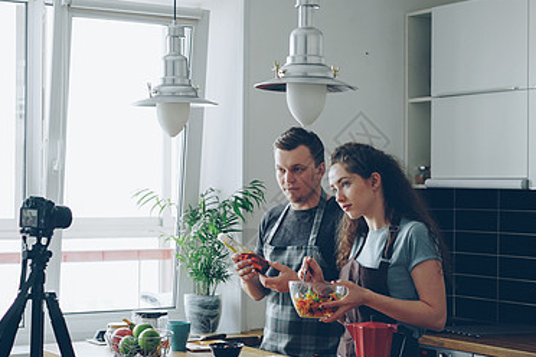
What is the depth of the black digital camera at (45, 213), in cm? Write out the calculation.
Opposite edges: (19, 215), (72, 215)
Real span ≈ 15.1 cm
Span in pixels = 72 - 19 = 53 px
Focal length ≈ 900 px
Depth = focal length × real span / span in pixels = 900 × 15.1 / 53 = 256.4 cm
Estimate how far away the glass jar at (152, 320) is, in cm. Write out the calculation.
Opposite edges: (132, 314), (168, 322)
Real span ≈ 13.3 cm
Span in pixels = √((168 - 132)² + (322 - 314)²) = 37 px
Depth = focal length × real span / span in pixels = 900 × 13.3 / 37 = 323.5 cm
